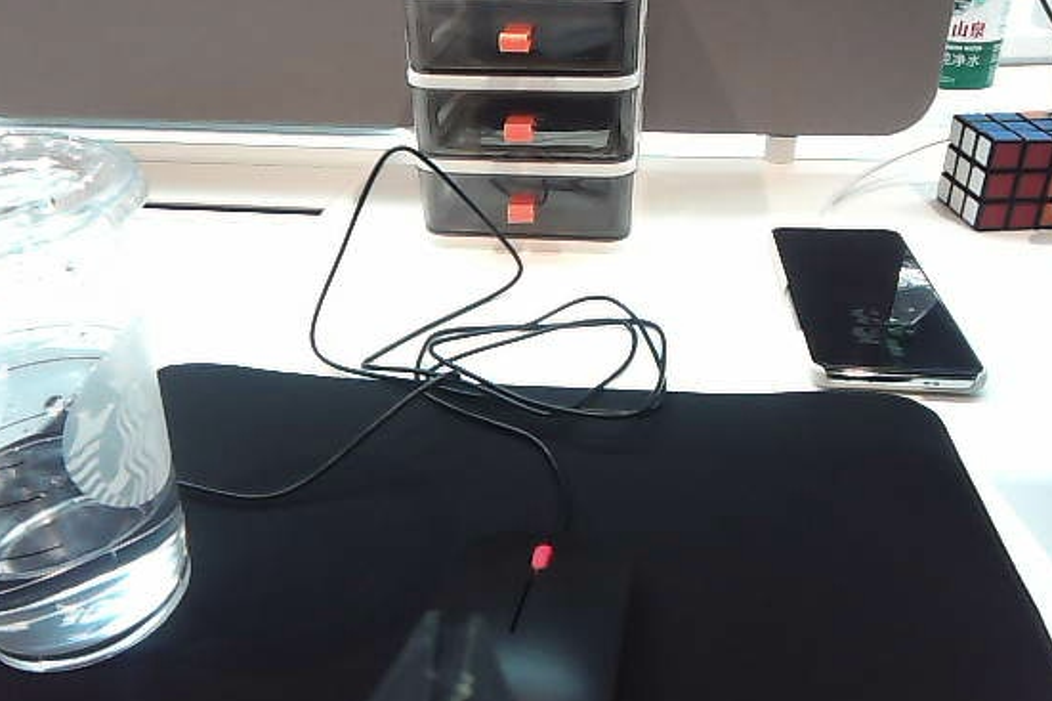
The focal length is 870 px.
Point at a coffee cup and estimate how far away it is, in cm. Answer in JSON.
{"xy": [37, 413], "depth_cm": 22.4}
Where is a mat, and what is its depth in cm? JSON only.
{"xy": [757, 568], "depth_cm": 29.8}
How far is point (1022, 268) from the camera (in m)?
0.495
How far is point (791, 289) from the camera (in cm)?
46.1
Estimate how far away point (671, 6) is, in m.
0.602
